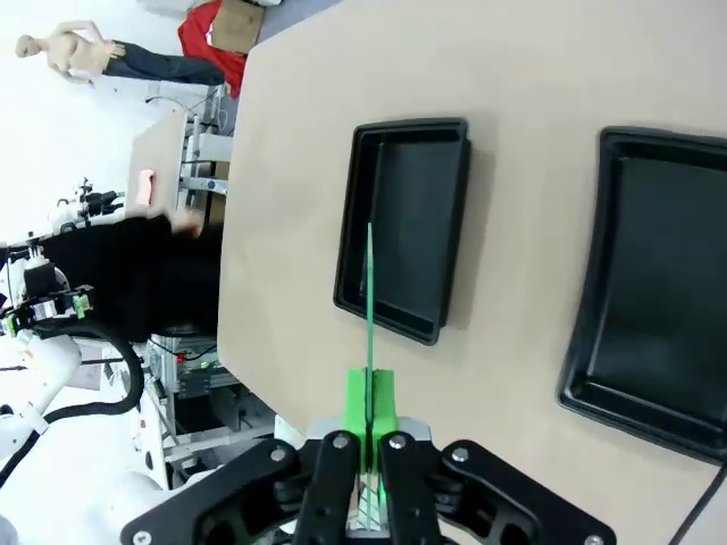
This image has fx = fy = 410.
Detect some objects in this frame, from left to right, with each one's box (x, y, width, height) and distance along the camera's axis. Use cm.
- mannequin: [16, 20, 209, 65]; 184.1 cm
- red cloth: [178, 0, 68, 98]; 226.6 cm
- cardboard box: [211, 0, 54, 54]; 231.4 cm
- black plastic tray: [334, 118, 136, 227]; 38.3 cm
- black plastic tray: [559, 127, 168, 335]; 22.7 cm

